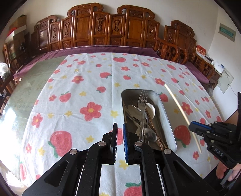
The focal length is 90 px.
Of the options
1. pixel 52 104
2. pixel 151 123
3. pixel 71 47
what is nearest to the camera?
pixel 151 123

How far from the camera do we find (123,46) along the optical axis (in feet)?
3.378

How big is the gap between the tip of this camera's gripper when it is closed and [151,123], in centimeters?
14.3

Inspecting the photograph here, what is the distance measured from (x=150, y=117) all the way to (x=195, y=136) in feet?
0.695

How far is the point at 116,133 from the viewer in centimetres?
9.9

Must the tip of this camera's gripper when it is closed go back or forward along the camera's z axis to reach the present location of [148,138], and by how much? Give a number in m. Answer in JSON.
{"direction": "forward", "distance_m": 0.086}

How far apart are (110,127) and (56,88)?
0.936 ft

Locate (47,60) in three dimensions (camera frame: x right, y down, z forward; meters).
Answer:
(-0.581, -0.334, 0.511)

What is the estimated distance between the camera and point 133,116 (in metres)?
0.266

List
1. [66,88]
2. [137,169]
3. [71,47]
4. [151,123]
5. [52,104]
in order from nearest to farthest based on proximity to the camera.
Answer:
[137,169] < [151,123] < [52,104] < [66,88] < [71,47]

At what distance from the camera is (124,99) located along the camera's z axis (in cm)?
29.5

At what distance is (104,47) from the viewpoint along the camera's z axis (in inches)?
37.98

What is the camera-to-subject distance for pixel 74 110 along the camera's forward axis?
272mm

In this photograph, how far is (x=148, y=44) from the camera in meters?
1.072

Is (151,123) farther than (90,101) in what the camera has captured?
No

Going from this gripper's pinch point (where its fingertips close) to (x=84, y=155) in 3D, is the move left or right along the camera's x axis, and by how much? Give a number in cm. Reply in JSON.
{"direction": "left", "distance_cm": 3.2}

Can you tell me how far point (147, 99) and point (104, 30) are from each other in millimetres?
1153

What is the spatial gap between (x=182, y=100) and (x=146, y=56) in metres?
0.434

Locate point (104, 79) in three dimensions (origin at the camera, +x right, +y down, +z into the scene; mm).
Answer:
(-68, -98, 383)

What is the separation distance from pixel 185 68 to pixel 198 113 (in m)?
0.533

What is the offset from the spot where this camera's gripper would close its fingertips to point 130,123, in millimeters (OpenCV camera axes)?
(28, 23, 128)

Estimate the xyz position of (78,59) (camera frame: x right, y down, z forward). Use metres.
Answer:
(-0.263, -0.268, 0.495)

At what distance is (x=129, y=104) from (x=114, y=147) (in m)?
0.230

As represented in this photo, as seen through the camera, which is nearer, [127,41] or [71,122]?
[71,122]

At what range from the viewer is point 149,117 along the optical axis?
25.2cm

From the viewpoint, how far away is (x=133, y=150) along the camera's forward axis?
75 mm

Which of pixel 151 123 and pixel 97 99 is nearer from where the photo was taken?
pixel 151 123
